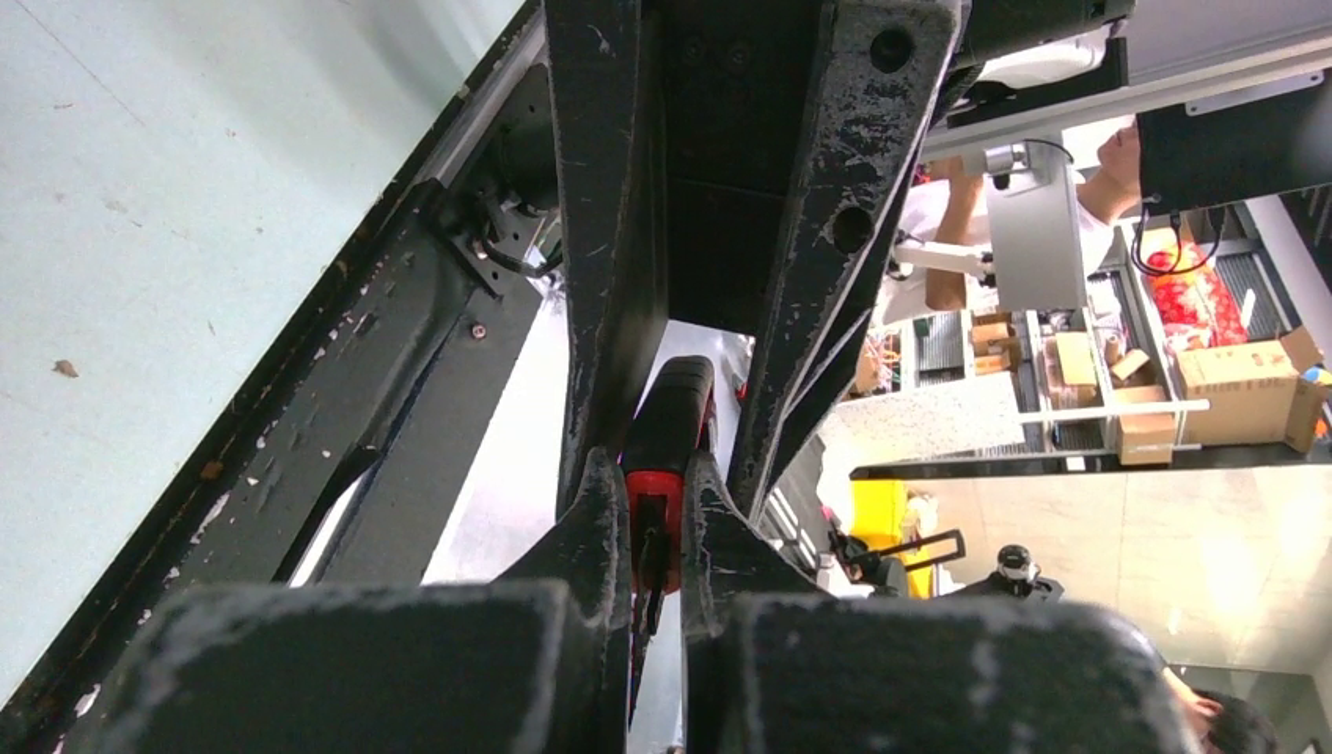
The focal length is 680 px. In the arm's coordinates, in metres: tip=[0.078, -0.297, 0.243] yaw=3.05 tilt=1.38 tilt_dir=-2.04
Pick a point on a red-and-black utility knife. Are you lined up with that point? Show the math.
Red-and-black utility knife: at (673, 431)
Where the gripper would land if lowered vertically: (659, 458)
Error right in the picture ~ -0.002 m
Error up in the picture ~ 0.006 m
Picture right, in the arm's axes = (cos(yaw), sin(yaw)) = (cos(3.05), sin(3.05)) = (-0.996, 0.091)
Picture up, in the arm's axes = (-sin(yaw), cos(yaw)) = (-0.091, -0.996)
Move = error right * picture right + error up * picture up = -0.002 * (-0.996, 0.091) + 0.006 * (-0.091, -0.996) = (0.001, -0.006) m
New position = tip + move = (0.078, -0.297) + (0.001, -0.006) = (0.079, -0.303) m
Distance to move = sqrt(0.001**2 + (-0.006)**2) = 0.006 m
Lined up (within 0.02 m)? 0.006 < 0.02, so yes
